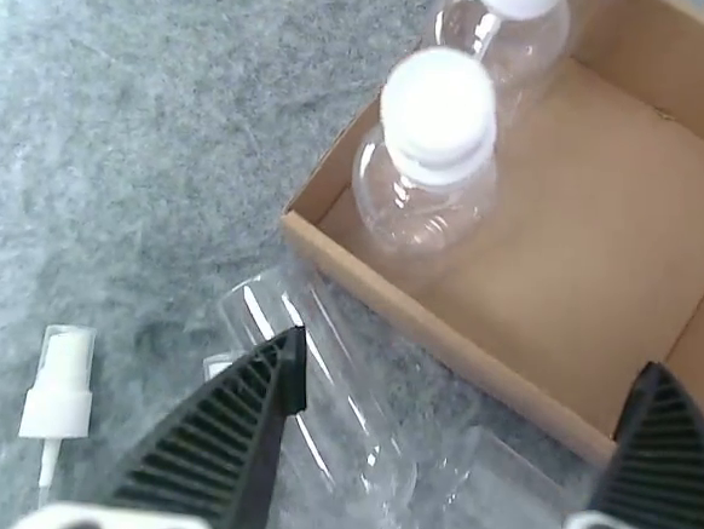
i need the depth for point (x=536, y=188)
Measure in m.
0.251 metres

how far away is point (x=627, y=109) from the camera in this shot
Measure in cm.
26.2 centimetres

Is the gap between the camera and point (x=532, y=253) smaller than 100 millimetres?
no

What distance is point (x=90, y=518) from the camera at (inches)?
2.9 inches

